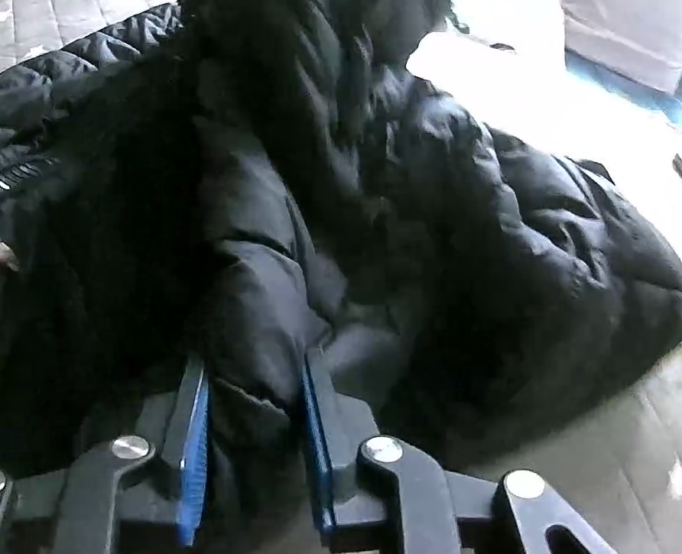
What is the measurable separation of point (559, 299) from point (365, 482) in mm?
110

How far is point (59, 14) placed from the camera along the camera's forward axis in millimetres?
414

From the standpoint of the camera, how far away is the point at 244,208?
119 millimetres

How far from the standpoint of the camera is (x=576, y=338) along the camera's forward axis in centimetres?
16.2

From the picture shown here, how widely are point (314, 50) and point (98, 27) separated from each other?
0.416 metres

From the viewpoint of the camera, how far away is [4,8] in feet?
1.382

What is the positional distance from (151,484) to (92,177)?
11.7cm

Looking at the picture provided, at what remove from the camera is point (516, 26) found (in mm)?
925

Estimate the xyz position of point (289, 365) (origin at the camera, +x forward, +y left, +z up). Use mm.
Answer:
(105, 11, -20)

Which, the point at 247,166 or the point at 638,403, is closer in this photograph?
the point at 247,166

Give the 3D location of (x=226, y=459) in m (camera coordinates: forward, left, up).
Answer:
(0.099, 0.024, -0.042)

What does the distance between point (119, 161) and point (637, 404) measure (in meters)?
0.299

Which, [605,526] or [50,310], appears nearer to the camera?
[50,310]

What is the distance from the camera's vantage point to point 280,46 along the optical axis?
0.423 feet

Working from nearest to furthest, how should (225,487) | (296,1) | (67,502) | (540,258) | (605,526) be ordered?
(67,502)
(225,487)
(296,1)
(540,258)
(605,526)

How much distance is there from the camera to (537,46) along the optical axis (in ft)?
2.944

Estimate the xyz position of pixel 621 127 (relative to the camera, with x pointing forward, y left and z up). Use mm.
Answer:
(429, -312, 148)

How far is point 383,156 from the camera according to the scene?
167mm

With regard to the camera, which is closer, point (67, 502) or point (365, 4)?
point (67, 502)

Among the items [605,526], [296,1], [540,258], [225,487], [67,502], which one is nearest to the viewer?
[67,502]

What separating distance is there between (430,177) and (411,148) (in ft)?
0.042

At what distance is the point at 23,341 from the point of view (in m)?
0.131
